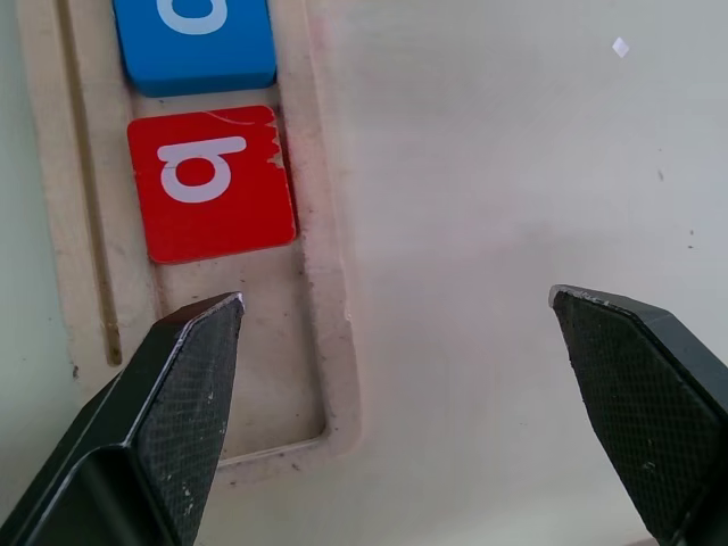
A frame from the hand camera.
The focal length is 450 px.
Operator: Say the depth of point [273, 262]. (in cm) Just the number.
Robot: 10.2
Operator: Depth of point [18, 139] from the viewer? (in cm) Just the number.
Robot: 9.6
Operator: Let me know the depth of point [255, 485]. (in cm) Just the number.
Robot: 10.0
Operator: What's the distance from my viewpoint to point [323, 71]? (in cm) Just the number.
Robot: 11.1
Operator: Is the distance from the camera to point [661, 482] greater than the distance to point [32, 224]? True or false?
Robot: False
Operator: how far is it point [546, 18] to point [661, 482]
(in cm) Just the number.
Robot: 12.1
